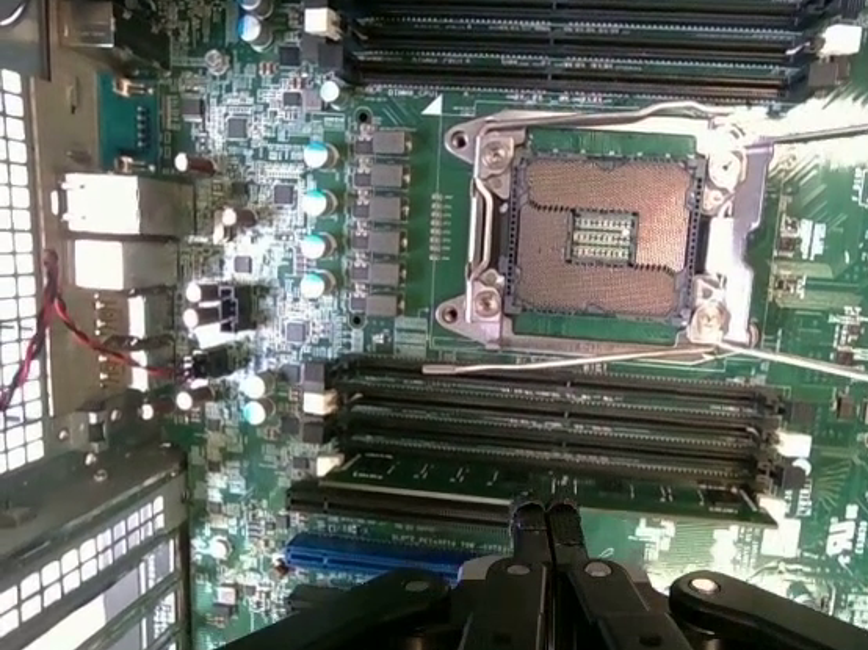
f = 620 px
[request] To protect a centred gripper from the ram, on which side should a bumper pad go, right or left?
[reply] Right.
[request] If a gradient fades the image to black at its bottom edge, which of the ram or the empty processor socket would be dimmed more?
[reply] The ram.
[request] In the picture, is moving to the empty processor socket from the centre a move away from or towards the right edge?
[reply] Towards.
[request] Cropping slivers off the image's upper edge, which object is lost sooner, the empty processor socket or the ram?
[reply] The empty processor socket.
